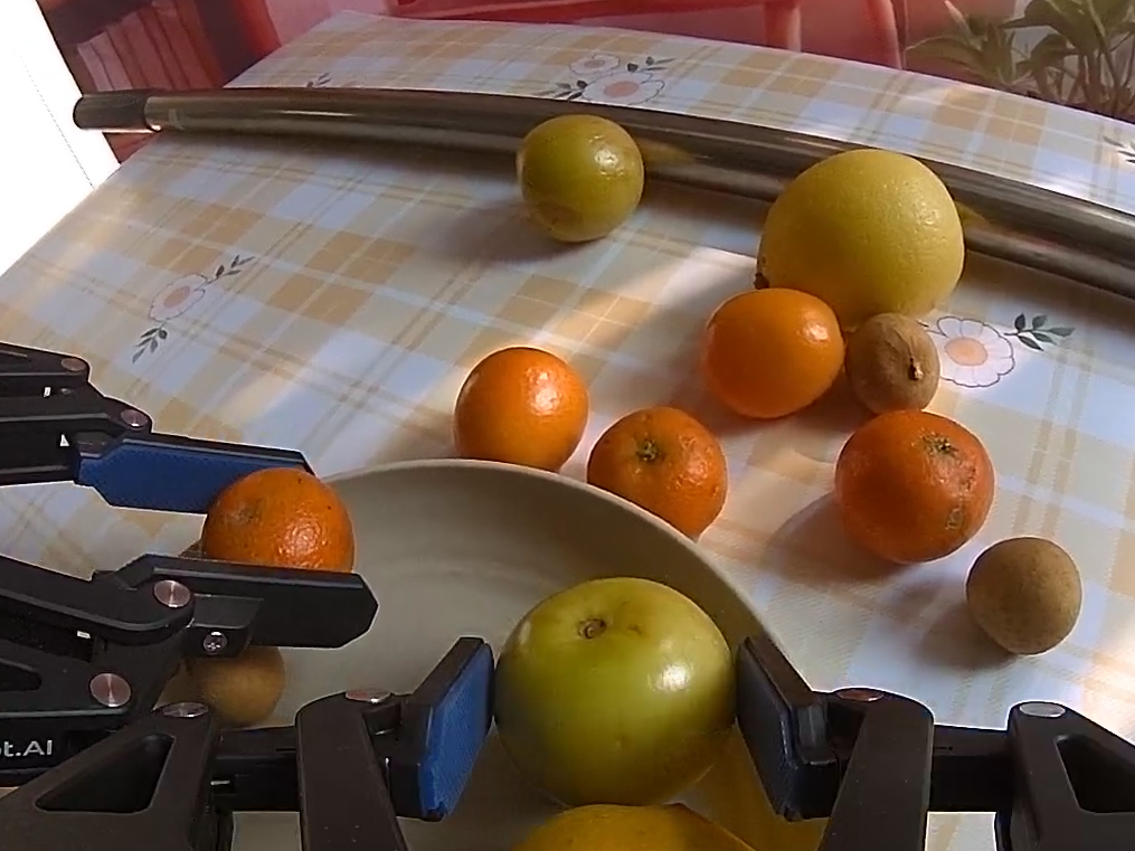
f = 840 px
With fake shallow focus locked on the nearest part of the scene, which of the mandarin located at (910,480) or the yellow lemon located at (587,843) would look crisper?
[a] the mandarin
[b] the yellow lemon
b
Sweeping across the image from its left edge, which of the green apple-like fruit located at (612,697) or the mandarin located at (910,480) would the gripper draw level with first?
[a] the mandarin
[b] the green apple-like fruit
b
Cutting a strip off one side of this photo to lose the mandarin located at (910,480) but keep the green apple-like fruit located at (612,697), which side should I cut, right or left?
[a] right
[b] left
a
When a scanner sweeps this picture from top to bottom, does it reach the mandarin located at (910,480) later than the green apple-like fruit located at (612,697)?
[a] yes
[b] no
b
